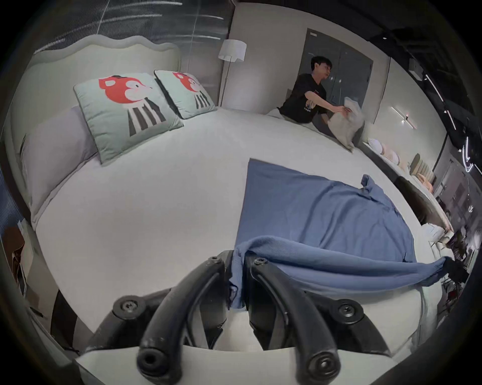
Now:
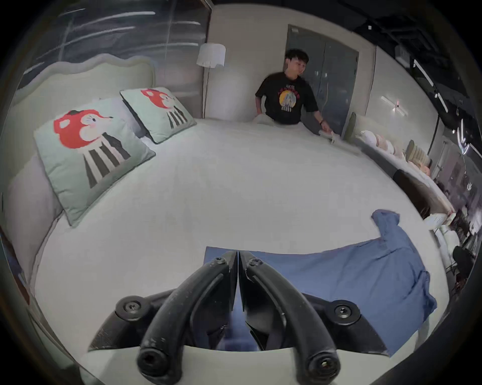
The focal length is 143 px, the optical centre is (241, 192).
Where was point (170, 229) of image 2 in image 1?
[203, 166]
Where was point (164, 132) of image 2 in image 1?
[190, 111]
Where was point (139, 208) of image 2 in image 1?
[175, 154]
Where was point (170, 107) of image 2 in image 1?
[197, 91]
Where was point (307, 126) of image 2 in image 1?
[316, 126]
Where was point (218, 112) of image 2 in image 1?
[234, 104]
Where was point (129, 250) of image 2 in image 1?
[165, 176]
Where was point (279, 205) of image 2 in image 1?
[286, 165]
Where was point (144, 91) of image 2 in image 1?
[175, 73]
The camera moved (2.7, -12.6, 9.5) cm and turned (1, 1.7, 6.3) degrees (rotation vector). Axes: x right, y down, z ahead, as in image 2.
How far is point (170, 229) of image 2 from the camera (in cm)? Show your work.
In image 1: (203, 166)
Lens distortion: too large to triangulate
Depth by eye ~ 26.3 cm
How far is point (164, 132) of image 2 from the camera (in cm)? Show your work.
In image 1: (190, 111)
Lens distortion: too large to triangulate
Depth by eye ~ 63.8 cm
